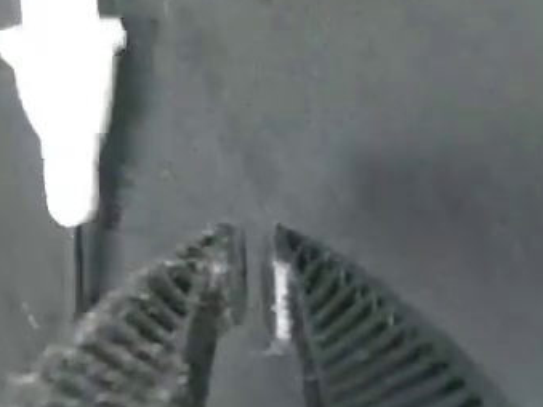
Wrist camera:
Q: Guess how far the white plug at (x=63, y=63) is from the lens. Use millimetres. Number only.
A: 142
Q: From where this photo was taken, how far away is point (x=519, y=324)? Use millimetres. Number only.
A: 162
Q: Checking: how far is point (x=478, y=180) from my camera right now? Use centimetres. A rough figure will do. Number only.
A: 15
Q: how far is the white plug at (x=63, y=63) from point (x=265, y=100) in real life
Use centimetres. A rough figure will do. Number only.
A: 4
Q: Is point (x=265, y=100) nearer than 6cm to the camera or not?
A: no
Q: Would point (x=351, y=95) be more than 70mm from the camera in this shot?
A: yes
